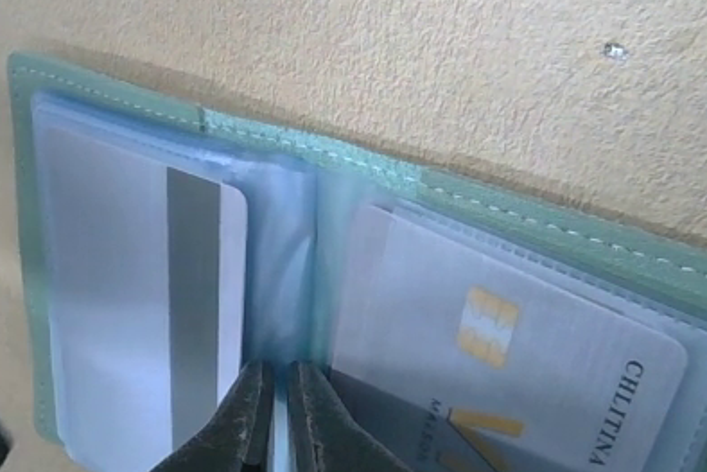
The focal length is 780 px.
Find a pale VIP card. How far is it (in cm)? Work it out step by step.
Position in the image: (519, 383)
Edge pixels: (338, 316), (647, 456)
Apparent span = sqrt((647 - 338)**2 + (456 - 316)**2) = 339 px
Real span ~ 5.2 cm
Depth = focal length * real span / apparent span = 780 * 5.2 / 339 = 12.0 cm
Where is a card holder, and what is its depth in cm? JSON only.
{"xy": [524, 297], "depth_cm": 11.2}
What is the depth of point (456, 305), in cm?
11.9
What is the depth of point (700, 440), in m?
0.104
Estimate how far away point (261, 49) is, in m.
0.135
